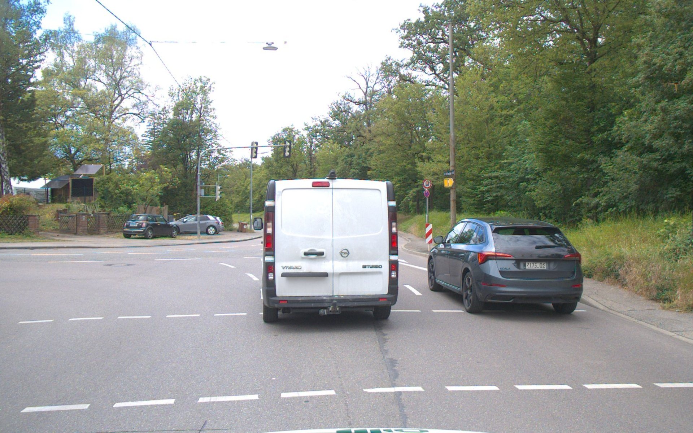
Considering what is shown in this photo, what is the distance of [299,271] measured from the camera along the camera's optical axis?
7.37 m

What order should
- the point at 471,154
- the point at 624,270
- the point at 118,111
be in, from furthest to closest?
1. the point at 118,111
2. the point at 471,154
3. the point at 624,270

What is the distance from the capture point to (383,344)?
7.03 meters

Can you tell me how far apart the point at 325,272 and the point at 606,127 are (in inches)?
670

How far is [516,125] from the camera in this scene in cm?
3136

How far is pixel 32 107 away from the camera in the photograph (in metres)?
38.2

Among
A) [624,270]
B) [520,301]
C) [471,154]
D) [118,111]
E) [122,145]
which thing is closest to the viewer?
[520,301]

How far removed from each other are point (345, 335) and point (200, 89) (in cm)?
5077

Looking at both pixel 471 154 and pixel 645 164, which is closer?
pixel 645 164

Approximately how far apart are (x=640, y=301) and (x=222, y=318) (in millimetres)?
6983

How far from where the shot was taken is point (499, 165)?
3025 centimetres

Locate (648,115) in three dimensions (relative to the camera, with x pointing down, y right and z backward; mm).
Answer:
(-2516, 8041, -15809)

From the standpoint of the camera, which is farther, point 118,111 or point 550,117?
point 118,111

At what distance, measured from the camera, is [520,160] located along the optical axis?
28419 mm

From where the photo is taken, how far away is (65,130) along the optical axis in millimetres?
42792

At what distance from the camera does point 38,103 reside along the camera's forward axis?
3824 cm

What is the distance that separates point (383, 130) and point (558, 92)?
122 ft

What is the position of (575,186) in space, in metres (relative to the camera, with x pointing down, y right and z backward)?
(-1.12, 9.67, -25.23)

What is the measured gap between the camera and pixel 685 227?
11179 millimetres

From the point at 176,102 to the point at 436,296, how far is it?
52.8 metres

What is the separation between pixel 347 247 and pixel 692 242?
7.15 meters

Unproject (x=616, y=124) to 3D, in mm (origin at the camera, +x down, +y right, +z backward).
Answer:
(-2559, 8053, -17739)

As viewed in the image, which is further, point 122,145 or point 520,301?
point 122,145
